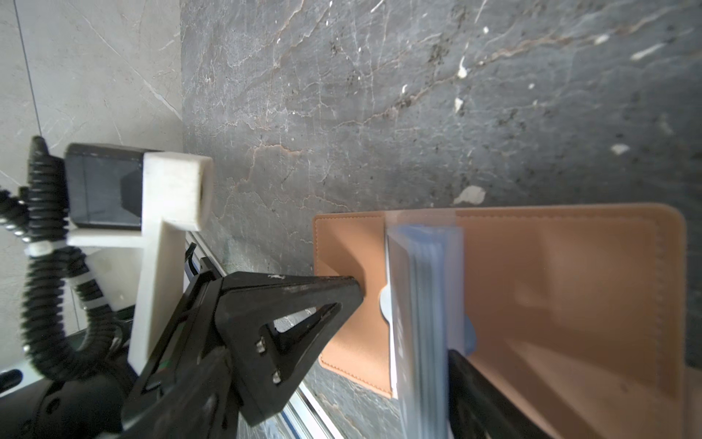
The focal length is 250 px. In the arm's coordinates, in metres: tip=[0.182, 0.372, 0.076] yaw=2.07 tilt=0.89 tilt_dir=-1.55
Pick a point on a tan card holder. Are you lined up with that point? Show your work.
Tan card holder: pixel (576, 273)
Going straight down, the gripper lands at: (415, 307)
Error right in the picture: about 0.062 m
Error up in the picture: about 0.032 m
Picture right, in the arm's axes = (cos(yaw), sin(yaw)) = (cos(2.07), sin(2.07)) = (-0.479, 0.878)
Picture up, in the arm's axes = (-sin(yaw), cos(yaw)) = (-0.878, -0.479)
Move = error right * picture right + error up * picture up = 0.062 * (-0.479, 0.878) + 0.032 * (-0.878, -0.479) = (-0.058, 0.039) m
New position = tip + move = (0.182, 0.372) + (-0.058, 0.039) = (0.124, 0.411) m
Length of the move = sqrt((-0.058)^2 + 0.039^2) = 0.070 m
Lined up (within 0.02 m)? 0.070 >= 0.02, so no
